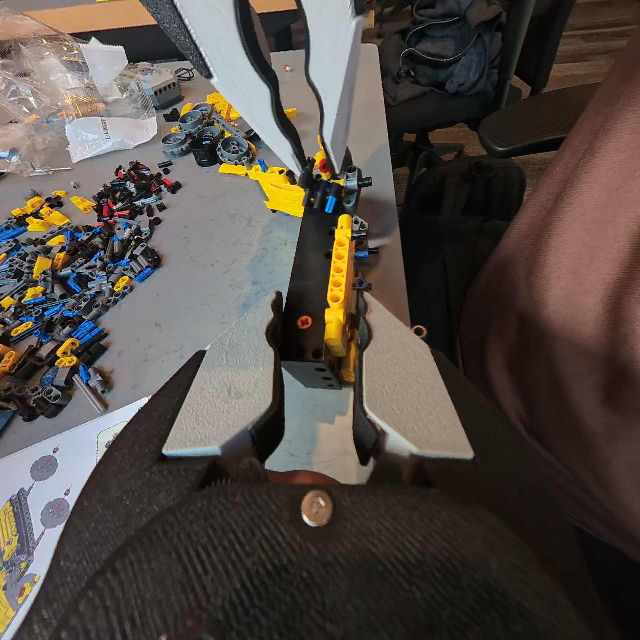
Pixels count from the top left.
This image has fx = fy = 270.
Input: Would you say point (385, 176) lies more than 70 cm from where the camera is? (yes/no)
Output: no
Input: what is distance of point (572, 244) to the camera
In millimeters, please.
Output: 167 mm
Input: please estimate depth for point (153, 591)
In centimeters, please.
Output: 4 cm
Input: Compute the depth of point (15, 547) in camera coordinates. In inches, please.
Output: 6 in
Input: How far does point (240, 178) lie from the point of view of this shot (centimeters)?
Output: 30 cm
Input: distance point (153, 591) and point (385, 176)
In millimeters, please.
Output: 320 mm
